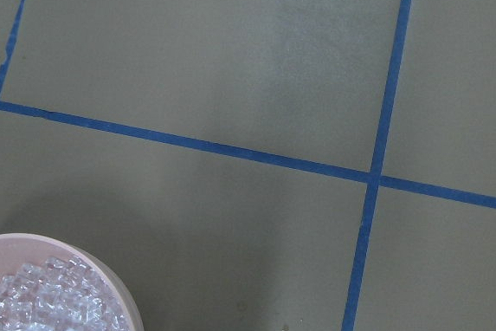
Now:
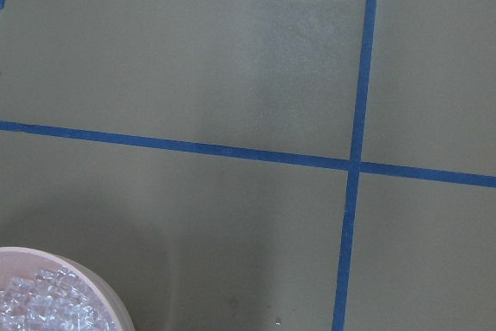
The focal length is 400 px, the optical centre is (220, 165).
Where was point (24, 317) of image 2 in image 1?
[32, 304]
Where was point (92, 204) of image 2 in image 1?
[106, 196]
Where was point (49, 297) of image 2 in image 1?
[59, 286]
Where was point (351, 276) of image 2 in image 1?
[363, 290]
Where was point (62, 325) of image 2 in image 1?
[70, 315]
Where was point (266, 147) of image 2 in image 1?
[286, 153]
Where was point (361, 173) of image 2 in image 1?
[380, 187]
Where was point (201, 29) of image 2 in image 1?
[229, 28]
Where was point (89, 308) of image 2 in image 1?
[98, 301]
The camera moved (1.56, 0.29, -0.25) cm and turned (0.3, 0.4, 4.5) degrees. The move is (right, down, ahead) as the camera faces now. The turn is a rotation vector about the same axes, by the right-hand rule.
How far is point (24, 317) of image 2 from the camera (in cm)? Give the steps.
Same point in image 1: (32, 304)
Lens distortion: small
With the camera's turn undone = (32, 304) rotated by (-0.3, -0.4, -4.5) degrees = (40, 321)
Shift in x = 40 − 24 = 16 px
Pixels from centre = 40 − 220 = -180 px
Depth = (focal length × move right − pixels from centre × move ahead) ÷ shift = (400 × 1.56 − (-180) × (-0.25)) ÷ 16 = (624 − 45) ÷ 16 = 579 ÷ 16 = 36.2 cm
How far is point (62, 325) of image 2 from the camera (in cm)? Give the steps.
Same point in image 1: (70, 315)
Lens distortion: small
With the camera's turn undone = (70, 315) rotated by (-0.3, -0.4, -4.5) degrees = (79, 329)
Shift in x = 79 − 62 = 17 px
Pixels from centre = 79 − 220 = -141 px
Depth = (focal length × move right − pixels from centre × move ahead) ÷ shift = (400 × 1.56 − (-141) × (-0.25)) ÷ 17 = (624 − 35.25) ÷ 17 = 588.75 ÷ 17 = 34.6 cm
